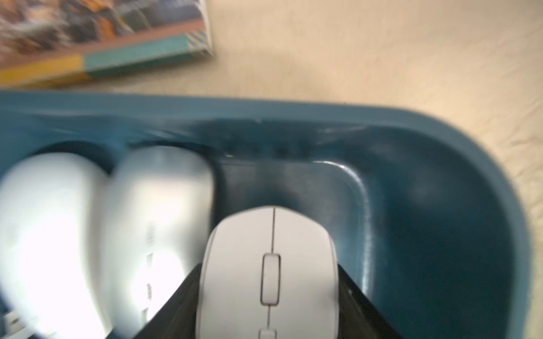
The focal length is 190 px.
<question>Looking at this photo, what's the depth of the white mouse located at (268,258) (cm)? Reply in plain English.</question>
<answer>Roughly 7.7 cm.</answer>
<question>Looking at this photo, what's the depth of point (199,187) (cm)? Reply in plain English.</question>
<answer>Roughly 10.3 cm.</answer>
<question>Looking at this photo, what's the depth of point (297,54) (cm)? Reply in plain English.</question>
<answer>Roughly 11.8 cm.</answer>
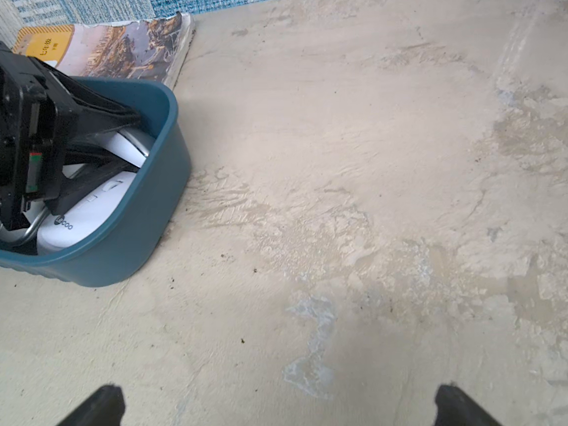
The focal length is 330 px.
<question>Looking at this photo, what's the depth of the storage box located at (126,252) (cm)? Reply in plain English.</question>
<answer>Roughly 23.9 cm.</answer>
<question>Looking at this photo, what's the depth of point (316,142) (cm)? Reply in plain English.</question>
<answer>Roughly 31.0 cm.</answer>
<question>Looking at this photo, what's the depth of point (112,226) (cm)? Reply in plain English.</question>
<answer>Roughly 21.3 cm.</answer>
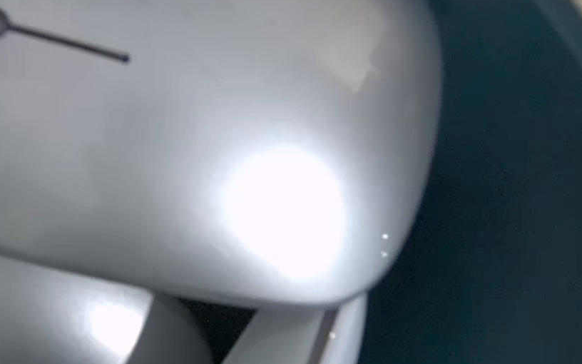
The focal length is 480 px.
<question>Looking at this photo, what's the depth of point (401,11) (cm)? Reply in plain English.</question>
<answer>Roughly 8.1 cm.</answer>
<question>Looking at this photo, what's the depth of the larger silver mouse located at (67,80) (cm)? Reply in plain English.</question>
<answer>Roughly 6.2 cm.</answer>
<question>Looking at this photo, what's the depth of point (78,115) (cm)? Reply in plain English.</question>
<answer>Roughly 6.2 cm.</answer>
